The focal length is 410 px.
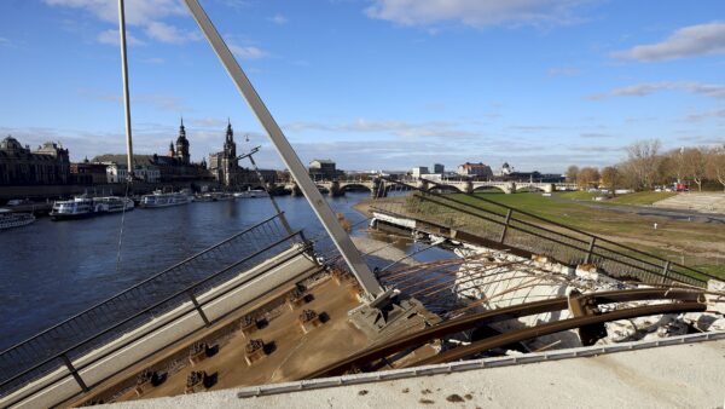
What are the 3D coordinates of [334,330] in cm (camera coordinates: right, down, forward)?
(-64, 286, 930)

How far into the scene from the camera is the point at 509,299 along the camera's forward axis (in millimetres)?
13547

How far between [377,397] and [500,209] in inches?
2986

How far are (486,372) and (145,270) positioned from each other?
4213cm

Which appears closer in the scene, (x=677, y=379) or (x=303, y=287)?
(x=677, y=379)

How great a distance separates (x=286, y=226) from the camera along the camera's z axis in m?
11.9

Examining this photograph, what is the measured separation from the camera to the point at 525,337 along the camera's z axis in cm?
541

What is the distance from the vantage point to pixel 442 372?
4.22m

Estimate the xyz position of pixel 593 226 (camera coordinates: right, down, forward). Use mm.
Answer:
(28925, 2794, 51344)

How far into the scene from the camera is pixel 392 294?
8.20 meters

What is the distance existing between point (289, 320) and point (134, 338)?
13.8 feet

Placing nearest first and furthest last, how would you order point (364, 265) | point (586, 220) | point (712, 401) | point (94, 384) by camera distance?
point (712, 401)
point (364, 265)
point (94, 384)
point (586, 220)

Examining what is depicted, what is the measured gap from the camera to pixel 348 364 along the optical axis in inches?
209

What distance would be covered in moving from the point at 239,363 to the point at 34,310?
29043 millimetres

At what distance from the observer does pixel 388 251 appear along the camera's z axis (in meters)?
47.9

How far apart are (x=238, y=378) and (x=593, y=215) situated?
226 ft

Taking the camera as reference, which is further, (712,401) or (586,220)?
(586,220)

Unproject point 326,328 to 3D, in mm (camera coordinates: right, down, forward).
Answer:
(-833, 2893, 9594)

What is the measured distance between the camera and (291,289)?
11.8 metres

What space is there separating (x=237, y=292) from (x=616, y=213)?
7485 centimetres

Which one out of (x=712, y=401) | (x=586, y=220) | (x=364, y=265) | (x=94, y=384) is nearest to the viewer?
(x=712, y=401)

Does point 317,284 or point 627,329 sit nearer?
point 627,329

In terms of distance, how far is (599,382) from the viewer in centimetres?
418
